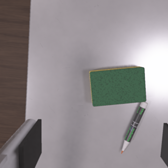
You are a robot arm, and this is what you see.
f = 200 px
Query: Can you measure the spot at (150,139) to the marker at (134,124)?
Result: Roughly 59 mm.
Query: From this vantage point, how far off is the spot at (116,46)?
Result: Roughly 413 mm.
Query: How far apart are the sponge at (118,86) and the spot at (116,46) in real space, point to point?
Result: Roughly 85 mm.
